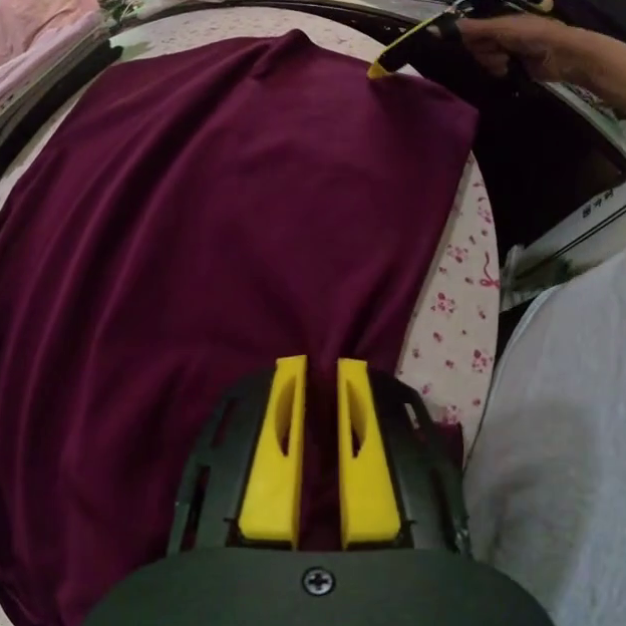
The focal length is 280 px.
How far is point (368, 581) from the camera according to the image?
3.7 centimetres

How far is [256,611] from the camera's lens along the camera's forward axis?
31 mm

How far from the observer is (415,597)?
0.033 metres

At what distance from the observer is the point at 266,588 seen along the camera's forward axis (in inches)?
1.41
